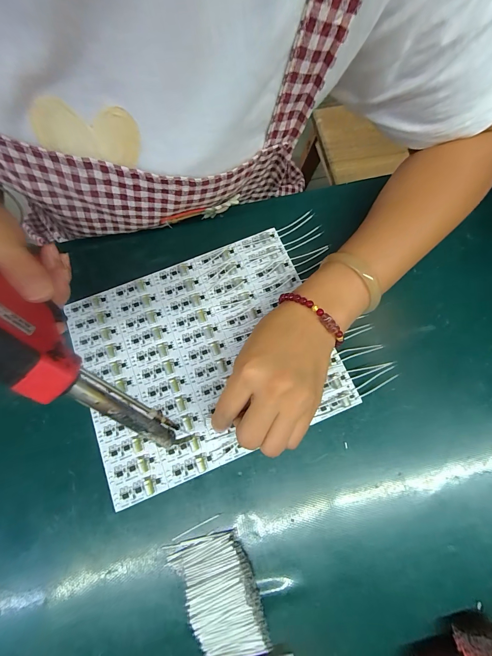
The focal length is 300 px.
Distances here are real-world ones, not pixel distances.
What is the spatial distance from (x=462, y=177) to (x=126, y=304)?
0.326m

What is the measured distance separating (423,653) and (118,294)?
389 mm

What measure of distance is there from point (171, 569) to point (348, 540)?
14.6cm

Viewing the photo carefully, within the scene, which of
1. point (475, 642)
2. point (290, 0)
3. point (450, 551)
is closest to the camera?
point (290, 0)

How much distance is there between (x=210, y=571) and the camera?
0.754ft

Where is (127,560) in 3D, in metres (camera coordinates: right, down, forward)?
(-0.096, 0.189, 0.244)

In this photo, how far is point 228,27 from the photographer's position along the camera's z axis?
0.162 meters

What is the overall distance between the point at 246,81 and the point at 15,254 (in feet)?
0.589

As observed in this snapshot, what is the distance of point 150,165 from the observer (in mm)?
210

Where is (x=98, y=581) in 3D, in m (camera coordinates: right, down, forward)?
(-0.118, 0.202, 0.239)

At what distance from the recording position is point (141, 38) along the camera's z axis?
0.159 m

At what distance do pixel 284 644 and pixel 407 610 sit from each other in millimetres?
100

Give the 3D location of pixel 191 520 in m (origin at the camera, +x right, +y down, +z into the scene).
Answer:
(-0.046, 0.162, 0.252)

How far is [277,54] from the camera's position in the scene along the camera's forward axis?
17.7 centimetres

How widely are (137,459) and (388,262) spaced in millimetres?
272

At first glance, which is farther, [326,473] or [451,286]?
[451,286]

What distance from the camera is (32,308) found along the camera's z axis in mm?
187

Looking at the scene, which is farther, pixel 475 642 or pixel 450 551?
pixel 450 551

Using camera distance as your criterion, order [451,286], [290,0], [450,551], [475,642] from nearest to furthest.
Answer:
[290,0], [475,642], [450,551], [451,286]

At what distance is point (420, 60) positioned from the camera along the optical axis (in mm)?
202

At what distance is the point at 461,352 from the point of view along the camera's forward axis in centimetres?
29.0

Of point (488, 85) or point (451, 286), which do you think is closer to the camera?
point (488, 85)

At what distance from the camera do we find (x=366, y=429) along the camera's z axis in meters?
0.272
